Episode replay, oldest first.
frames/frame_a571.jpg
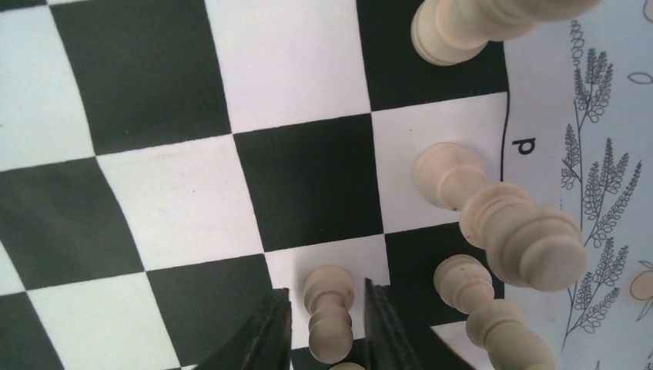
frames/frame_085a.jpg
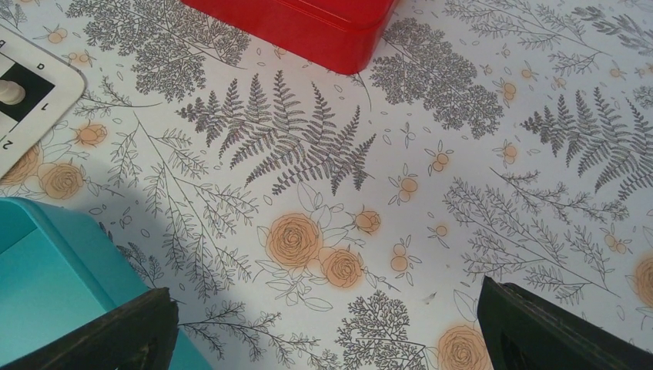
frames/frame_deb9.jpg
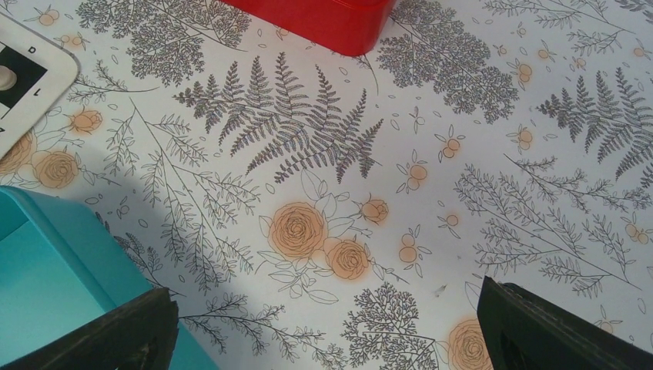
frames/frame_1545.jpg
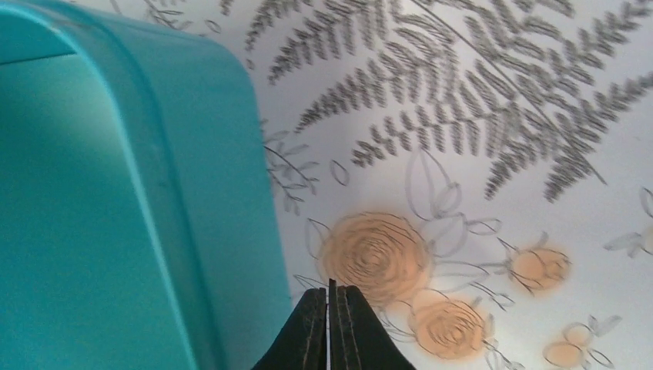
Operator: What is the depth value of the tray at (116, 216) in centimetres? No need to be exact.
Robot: 13 centimeters
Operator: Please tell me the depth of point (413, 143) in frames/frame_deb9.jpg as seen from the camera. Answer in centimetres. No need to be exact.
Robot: 25 centimeters
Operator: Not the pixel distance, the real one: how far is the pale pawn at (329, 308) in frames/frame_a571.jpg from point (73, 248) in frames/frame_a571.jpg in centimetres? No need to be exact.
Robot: 8 centimeters
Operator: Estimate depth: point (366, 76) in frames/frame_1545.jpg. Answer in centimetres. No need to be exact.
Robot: 10 centimeters
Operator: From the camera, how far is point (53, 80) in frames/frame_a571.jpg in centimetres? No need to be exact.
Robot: 8 centimeters
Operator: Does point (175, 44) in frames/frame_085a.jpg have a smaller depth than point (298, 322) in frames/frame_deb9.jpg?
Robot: No
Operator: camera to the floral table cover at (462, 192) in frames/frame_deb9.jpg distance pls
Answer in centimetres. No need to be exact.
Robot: 25 centimeters
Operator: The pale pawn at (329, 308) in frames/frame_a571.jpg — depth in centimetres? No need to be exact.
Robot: 9 centimeters
